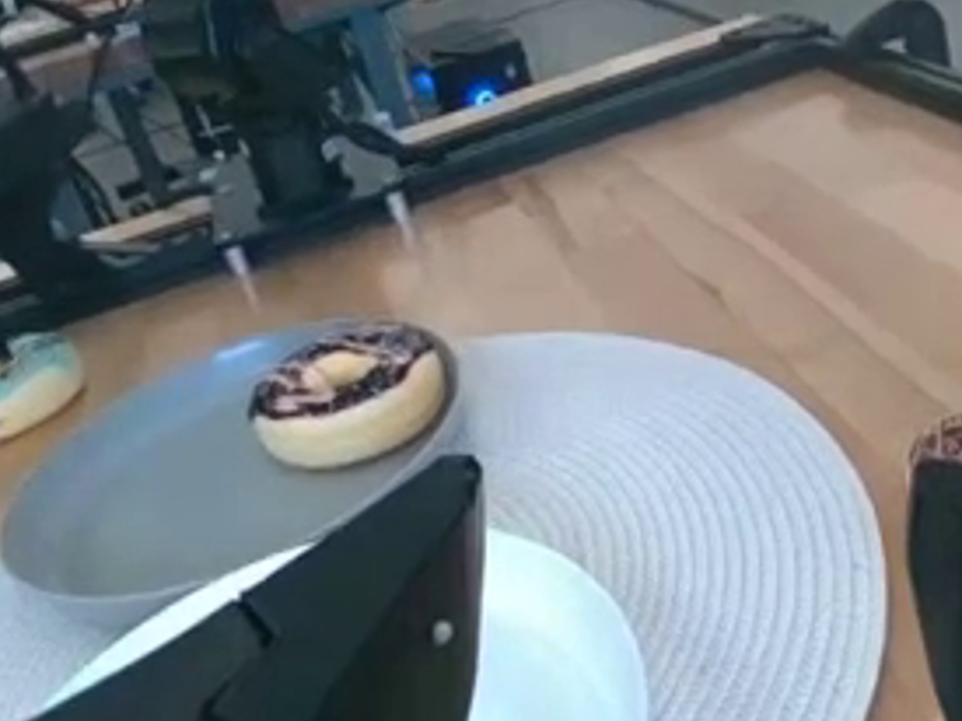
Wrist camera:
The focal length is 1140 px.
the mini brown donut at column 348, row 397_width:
78 millimeters
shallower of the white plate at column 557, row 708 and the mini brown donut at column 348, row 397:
the white plate
